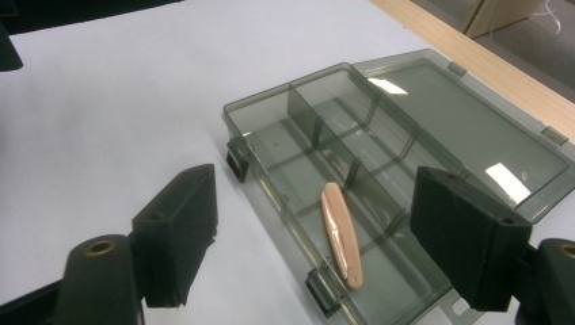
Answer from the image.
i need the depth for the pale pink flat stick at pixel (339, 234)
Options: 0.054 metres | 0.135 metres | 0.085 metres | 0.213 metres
0.213 metres
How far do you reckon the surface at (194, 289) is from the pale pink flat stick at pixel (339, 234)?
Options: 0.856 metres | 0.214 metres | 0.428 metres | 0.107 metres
0.107 metres
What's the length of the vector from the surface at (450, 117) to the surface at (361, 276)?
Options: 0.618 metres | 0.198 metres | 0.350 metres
0.198 metres
